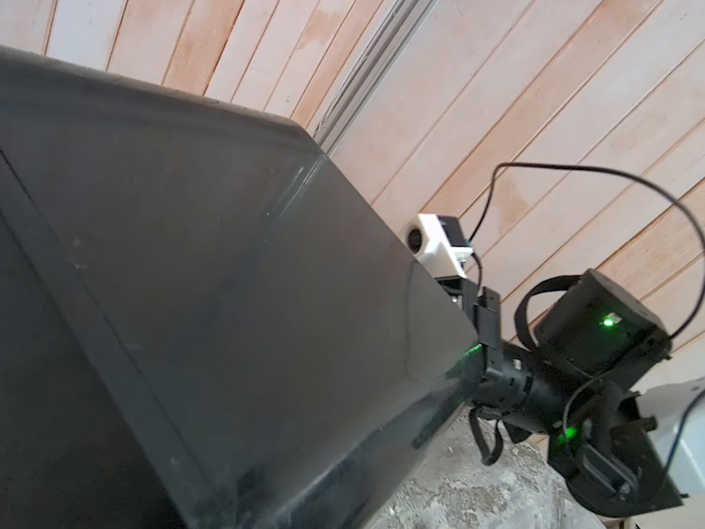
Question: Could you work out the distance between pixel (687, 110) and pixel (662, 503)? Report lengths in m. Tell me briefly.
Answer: The estimated distance from pixel (662, 503) to pixel (687, 110) is 0.48 metres.

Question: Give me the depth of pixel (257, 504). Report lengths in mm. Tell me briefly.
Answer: The distance between the lens and pixel (257, 504) is 91 millimetres.

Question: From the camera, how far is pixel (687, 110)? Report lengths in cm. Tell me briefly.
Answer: In this image, the depth of pixel (687, 110) is roughly 63 centimetres.

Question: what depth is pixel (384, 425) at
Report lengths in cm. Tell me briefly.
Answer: Seen from the camera, pixel (384, 425) lies at a depth of 15 centimetres.

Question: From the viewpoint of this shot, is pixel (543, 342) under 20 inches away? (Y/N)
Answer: Y

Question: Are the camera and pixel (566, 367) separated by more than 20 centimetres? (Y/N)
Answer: Y

